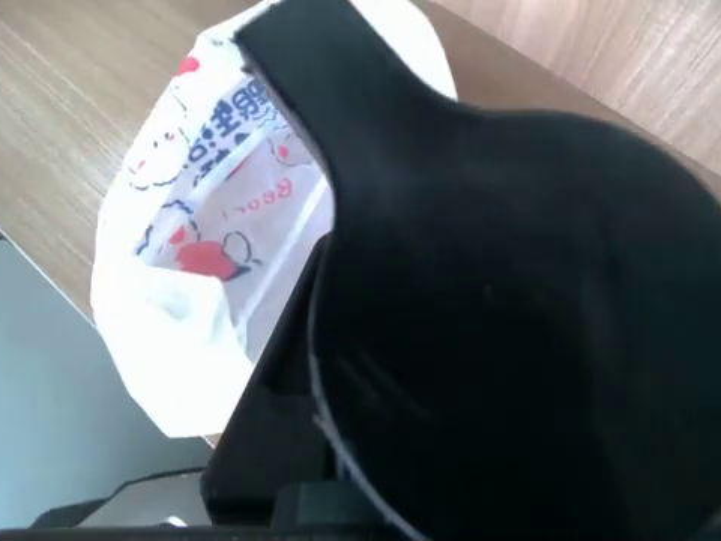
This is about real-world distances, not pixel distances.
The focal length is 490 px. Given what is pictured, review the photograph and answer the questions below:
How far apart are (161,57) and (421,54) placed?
29.5 centimetres

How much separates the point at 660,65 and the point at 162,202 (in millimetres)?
439

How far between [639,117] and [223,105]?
1.302ft

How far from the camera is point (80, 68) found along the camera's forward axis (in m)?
0.51

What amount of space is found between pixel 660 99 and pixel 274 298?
1.318 ft

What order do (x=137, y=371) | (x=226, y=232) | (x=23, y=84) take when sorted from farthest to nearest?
(x=23, y=84), (x=226, y=232), (x=137, y=371)

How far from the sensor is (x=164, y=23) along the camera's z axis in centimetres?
53.9

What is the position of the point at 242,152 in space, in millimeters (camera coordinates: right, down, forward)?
(-95, -96, 404)

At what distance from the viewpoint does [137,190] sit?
1.027 feet

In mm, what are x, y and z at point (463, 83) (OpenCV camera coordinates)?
(109, -196, 508)

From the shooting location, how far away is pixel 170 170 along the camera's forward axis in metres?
0.34

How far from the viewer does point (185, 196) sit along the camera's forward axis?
369mm

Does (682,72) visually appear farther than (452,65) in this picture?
No

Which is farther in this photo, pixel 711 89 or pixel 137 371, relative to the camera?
pixel 711 89

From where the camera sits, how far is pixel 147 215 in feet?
1.04

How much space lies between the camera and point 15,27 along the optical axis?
0.53 m

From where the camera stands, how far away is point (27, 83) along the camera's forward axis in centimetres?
49.5

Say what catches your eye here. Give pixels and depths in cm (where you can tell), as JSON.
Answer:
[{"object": "black bulk", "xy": [536, 301]}, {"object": "bag", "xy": [206, 226], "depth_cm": 39.5}]
